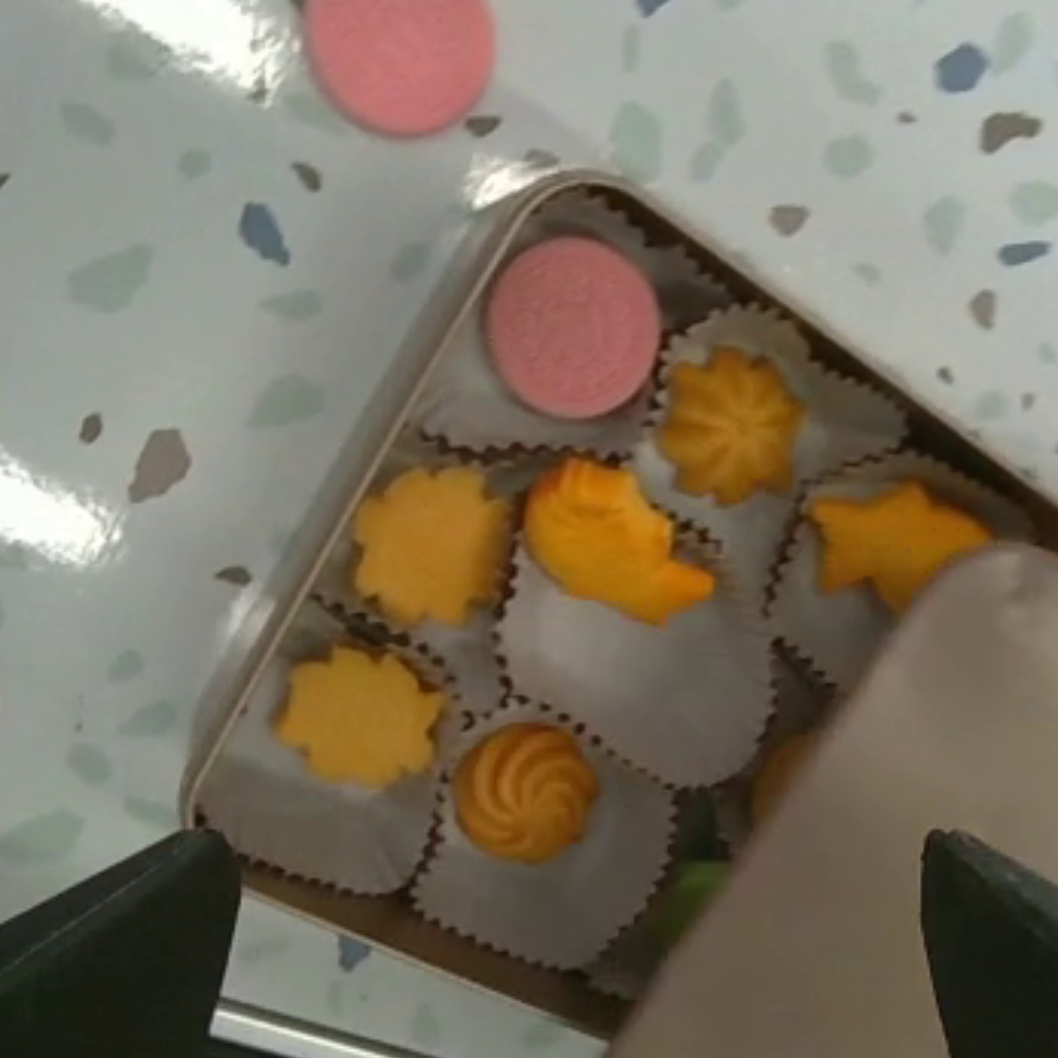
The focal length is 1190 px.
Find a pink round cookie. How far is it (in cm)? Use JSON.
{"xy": [397, 22], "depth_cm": 28.2}
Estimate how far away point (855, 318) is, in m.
0.336
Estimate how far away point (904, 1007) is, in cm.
25.2
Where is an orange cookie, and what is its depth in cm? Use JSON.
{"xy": [431, 535], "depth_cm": 30.3}
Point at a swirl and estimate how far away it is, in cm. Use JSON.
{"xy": [529, 785], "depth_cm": 33.7}
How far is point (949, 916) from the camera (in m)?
0.138
